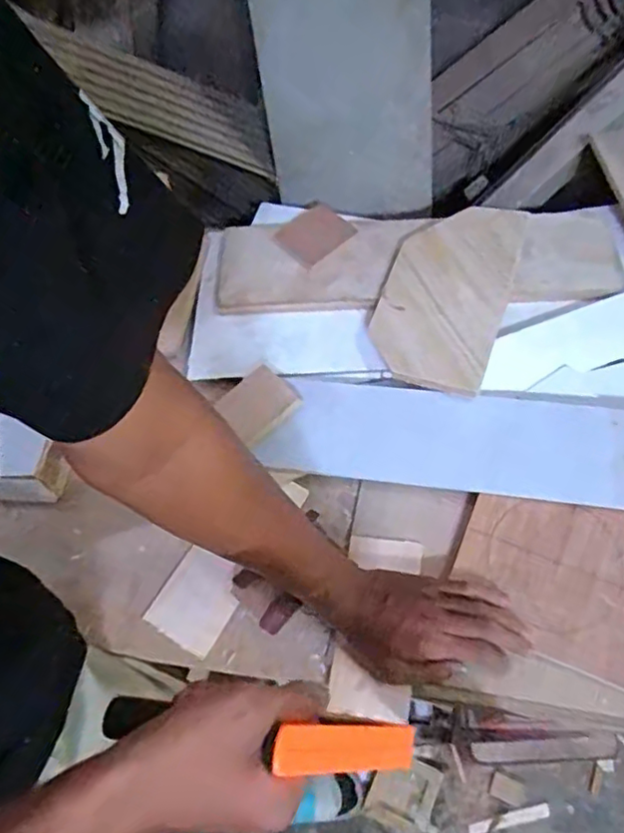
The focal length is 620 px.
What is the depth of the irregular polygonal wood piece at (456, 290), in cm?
69.4
